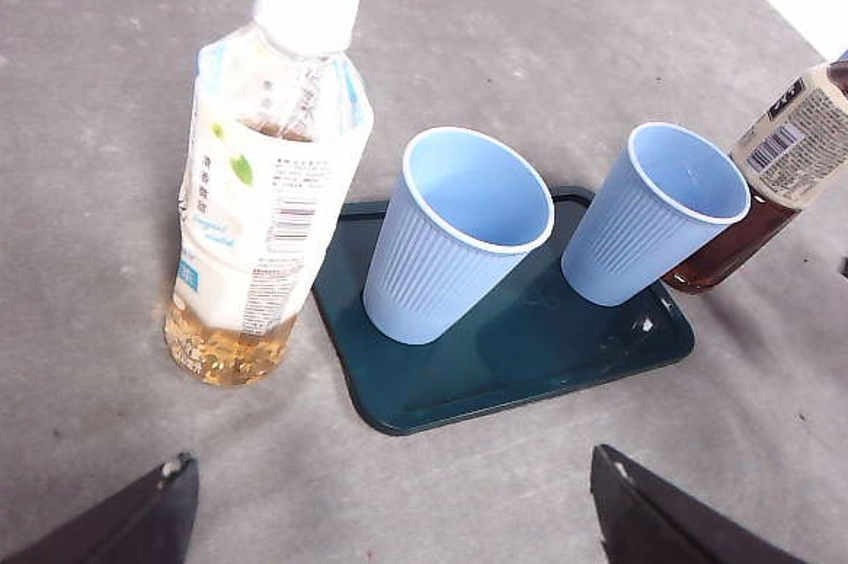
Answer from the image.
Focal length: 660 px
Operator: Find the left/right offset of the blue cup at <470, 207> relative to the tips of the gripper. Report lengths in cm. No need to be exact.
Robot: right by 4 centimeters
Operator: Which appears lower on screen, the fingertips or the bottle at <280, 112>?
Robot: the fingertips
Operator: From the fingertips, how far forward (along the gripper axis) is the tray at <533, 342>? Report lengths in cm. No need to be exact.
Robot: 29 centimeters
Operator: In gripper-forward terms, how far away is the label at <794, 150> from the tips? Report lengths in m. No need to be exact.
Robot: 0.31 meters
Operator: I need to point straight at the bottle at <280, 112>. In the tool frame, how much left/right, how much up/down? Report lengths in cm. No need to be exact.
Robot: left by 4 centimeters, then up by 6 centimeters
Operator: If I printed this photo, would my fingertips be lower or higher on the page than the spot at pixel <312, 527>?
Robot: higher
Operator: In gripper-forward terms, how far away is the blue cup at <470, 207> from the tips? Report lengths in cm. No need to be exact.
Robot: 27 centimeters
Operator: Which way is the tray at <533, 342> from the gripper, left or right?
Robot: right
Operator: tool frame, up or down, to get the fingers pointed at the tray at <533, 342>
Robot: down
